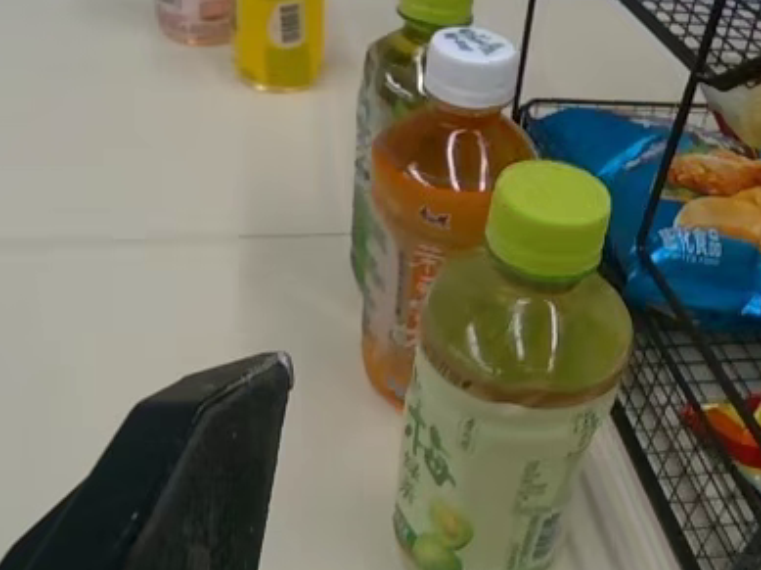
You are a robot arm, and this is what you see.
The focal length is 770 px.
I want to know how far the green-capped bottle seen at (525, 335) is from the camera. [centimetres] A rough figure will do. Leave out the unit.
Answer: 20
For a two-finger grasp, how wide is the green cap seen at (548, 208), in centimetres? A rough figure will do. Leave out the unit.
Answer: 3
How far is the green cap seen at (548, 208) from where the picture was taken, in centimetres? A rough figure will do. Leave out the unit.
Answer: 19
